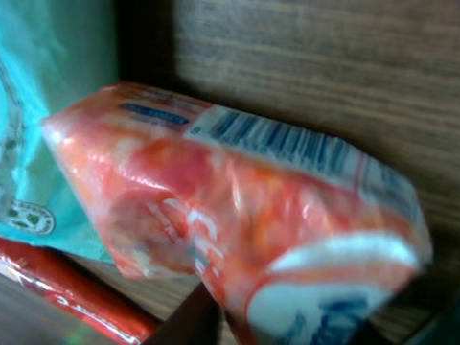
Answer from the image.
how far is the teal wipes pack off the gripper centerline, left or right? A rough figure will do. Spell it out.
Forty-two millimetres to the left
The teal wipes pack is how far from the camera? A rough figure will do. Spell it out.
Fifty-seven millimetres
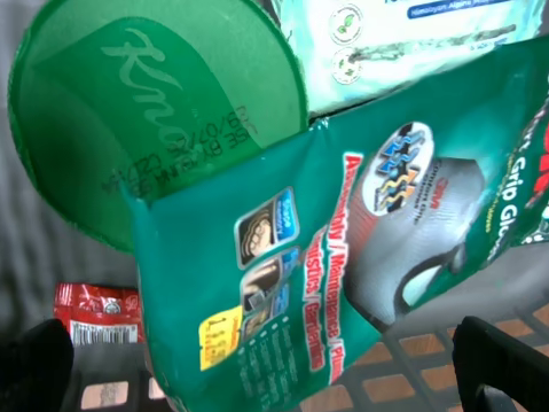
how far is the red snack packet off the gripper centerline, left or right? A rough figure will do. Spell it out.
Eighty-three millimetres to the left
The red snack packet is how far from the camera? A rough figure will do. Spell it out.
One hundred eighty-five millimetres
